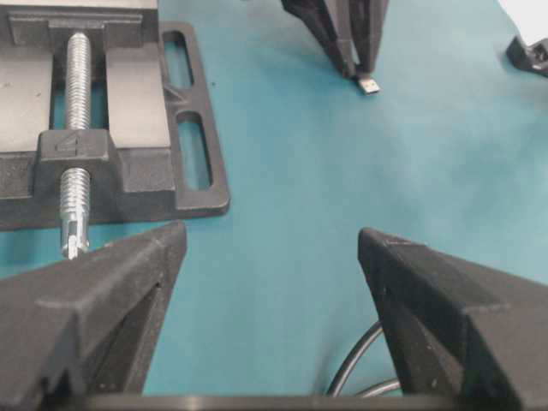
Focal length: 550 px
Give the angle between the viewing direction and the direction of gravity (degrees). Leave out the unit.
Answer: 40
